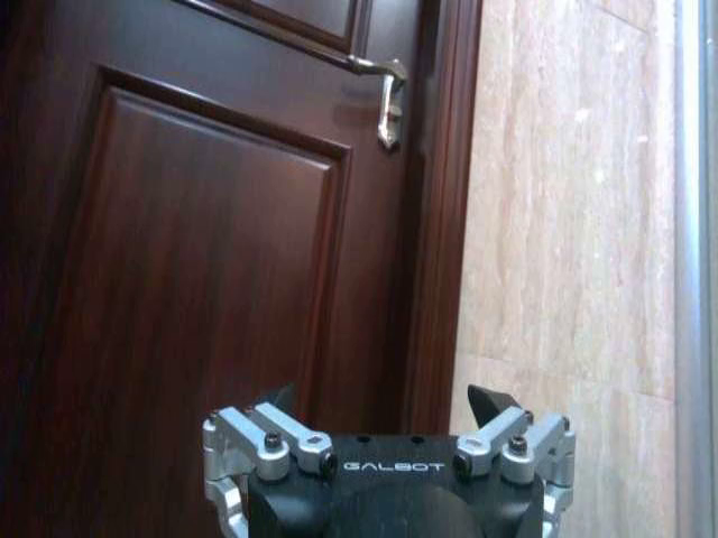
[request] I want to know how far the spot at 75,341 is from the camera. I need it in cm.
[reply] 54.9 cm
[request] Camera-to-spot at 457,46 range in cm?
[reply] 66.5 cm
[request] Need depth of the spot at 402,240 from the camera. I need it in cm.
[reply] 68.2 cm
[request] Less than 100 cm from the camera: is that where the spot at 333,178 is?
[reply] yep
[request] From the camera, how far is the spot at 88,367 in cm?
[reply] 54.8 cm
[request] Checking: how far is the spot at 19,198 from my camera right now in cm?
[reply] 55.3 cm
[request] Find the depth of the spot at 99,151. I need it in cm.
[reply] 59.2 cm
